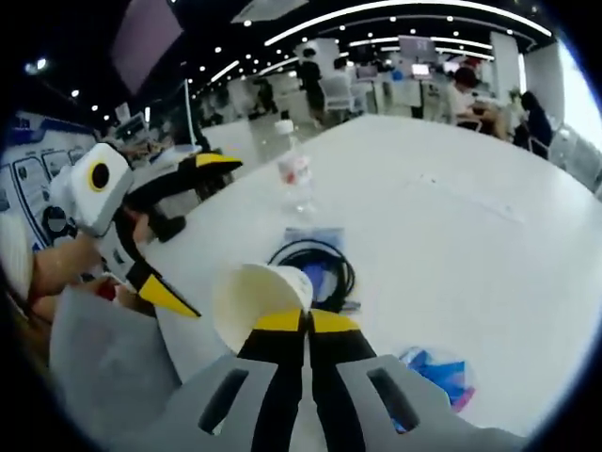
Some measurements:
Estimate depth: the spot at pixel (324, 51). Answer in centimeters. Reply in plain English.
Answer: The camera depth at the spot at pixel (324, 51) is 260 cm.
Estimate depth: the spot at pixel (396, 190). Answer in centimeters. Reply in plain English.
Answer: The camera depth at the spot at pixel (396, 190) is 38 cm.
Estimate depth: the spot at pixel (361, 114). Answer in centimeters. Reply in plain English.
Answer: The camera depth at the spot at pixel (361, 114) is 269 cm.
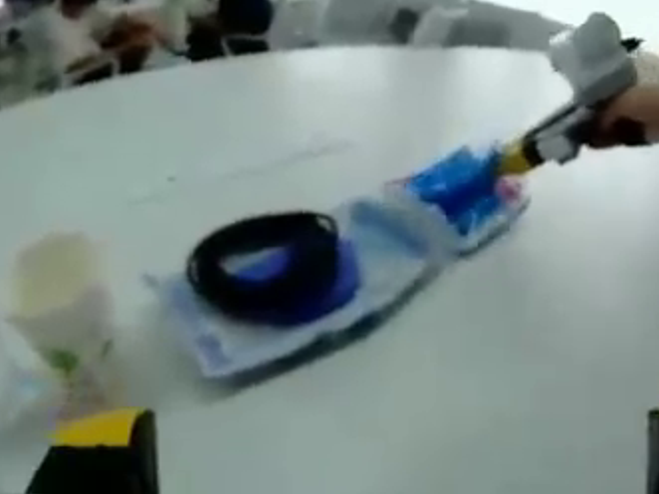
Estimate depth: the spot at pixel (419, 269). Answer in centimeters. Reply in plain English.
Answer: The camera depth at the spot at pixel (419, 269) is 31 cm.
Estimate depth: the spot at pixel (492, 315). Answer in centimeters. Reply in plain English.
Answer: The camera depth at the spot at pixel (492, 315) is 29 cm.
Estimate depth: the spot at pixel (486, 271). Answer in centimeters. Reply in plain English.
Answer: The camera depth at the spot at pixel (486, 271) is 33 cm.
